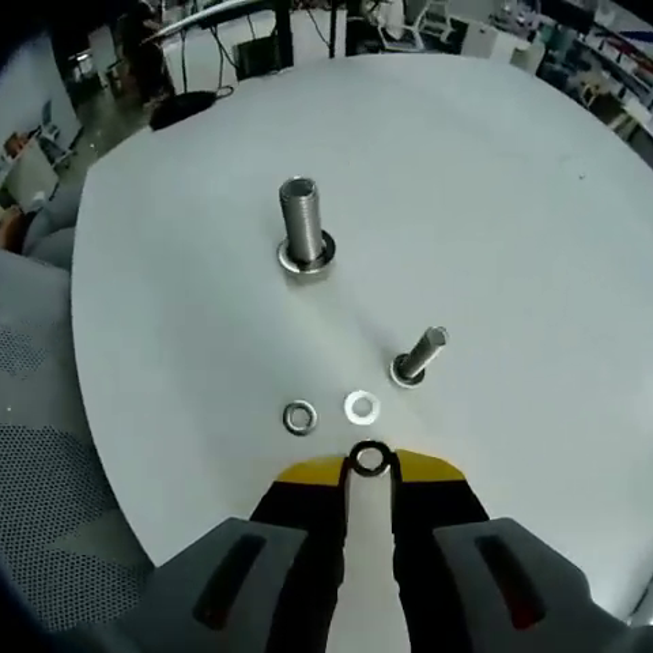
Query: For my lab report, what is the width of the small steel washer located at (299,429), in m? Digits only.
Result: 0.020
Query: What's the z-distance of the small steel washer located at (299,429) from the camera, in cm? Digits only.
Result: 14.9
